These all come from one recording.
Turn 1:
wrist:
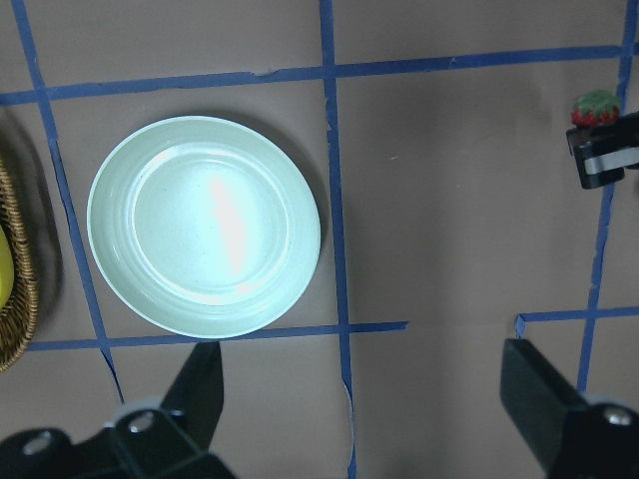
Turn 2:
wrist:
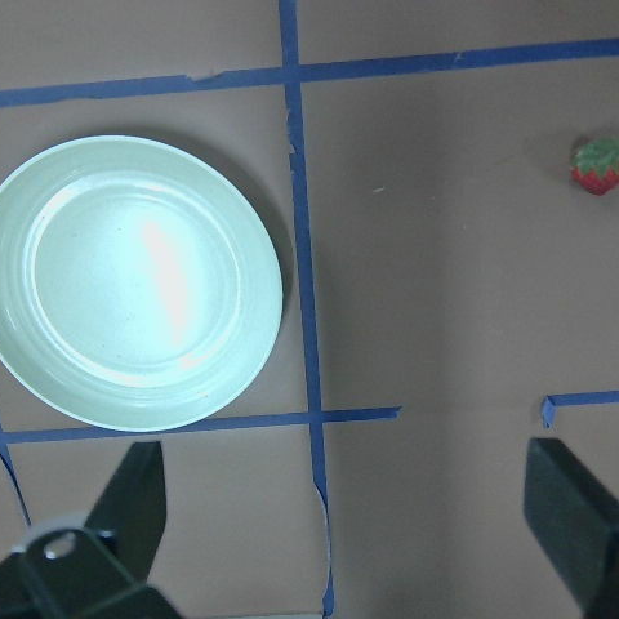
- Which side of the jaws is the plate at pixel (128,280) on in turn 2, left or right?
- Left.
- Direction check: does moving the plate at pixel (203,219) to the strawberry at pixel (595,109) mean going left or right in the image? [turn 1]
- Right.
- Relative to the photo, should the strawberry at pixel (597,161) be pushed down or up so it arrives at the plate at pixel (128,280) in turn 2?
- Down.
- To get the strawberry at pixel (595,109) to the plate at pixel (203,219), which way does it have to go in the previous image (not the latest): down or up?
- Down.
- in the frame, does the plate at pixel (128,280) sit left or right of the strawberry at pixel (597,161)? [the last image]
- Left.
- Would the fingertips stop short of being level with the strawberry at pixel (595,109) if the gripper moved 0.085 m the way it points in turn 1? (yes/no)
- Yes.
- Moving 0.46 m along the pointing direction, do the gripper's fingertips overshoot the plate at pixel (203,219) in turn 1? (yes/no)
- Yes.
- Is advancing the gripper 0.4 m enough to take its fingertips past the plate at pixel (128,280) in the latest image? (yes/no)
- Yes.
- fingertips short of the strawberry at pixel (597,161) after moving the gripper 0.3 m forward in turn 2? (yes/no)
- No.
